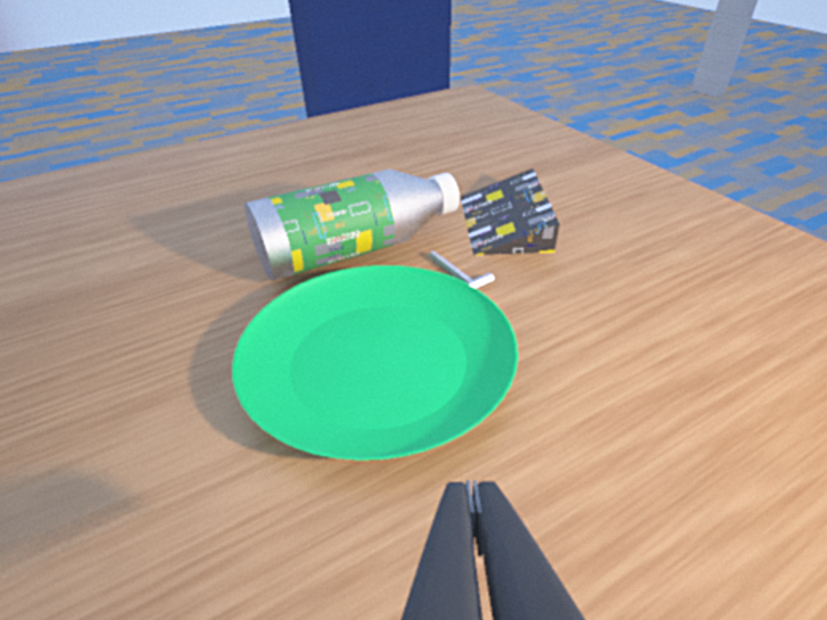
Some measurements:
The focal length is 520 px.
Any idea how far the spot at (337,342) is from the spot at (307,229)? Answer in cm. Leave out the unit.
8.4

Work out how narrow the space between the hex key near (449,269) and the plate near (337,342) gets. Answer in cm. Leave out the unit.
1.5

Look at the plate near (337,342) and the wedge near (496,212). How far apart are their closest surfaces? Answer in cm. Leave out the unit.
5.5

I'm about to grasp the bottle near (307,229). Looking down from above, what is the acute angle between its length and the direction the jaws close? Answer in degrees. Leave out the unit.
29

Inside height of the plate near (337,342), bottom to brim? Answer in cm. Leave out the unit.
1.4

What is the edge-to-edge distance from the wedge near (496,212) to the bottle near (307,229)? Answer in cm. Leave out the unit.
1.8

